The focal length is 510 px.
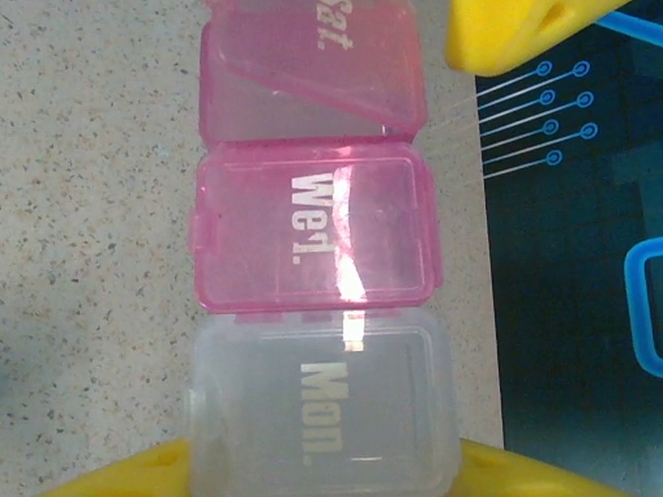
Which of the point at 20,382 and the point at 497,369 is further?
the point at 497,369

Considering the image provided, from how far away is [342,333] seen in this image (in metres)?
0.08

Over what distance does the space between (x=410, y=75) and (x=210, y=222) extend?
0.146ft

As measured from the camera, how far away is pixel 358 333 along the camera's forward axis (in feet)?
0.26

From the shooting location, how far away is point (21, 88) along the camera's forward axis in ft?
0.91

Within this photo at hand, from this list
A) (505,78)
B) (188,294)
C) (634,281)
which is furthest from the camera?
(505,78)

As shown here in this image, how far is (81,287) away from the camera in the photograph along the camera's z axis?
11.01 inches

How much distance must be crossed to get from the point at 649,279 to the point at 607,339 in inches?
2.76

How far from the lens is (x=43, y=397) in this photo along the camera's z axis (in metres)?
0.26

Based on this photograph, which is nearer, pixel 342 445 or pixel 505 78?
pixel 342 445

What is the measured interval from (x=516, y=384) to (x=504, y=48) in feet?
1.77

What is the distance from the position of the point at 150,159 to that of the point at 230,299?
272 millimetres

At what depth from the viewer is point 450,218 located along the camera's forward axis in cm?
56.6

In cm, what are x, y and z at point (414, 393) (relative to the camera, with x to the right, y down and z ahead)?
(1.2, 2.2, 7.6)

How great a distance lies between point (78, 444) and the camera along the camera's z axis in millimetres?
263

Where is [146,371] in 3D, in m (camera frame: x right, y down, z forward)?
(-0.110, 0.073, 0.297)

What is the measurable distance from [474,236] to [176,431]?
1.343ft

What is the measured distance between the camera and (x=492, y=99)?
2.120 ft

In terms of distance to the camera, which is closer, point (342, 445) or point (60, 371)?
point (342, 445)

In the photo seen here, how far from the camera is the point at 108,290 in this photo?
0.951ft

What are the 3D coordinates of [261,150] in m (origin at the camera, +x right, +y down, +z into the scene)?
(-0.012, -0.016, 0.086)

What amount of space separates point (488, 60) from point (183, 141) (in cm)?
28.1

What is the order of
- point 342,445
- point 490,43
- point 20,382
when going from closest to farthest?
1. point 342,445
2. point 490,43
3. point 20,382
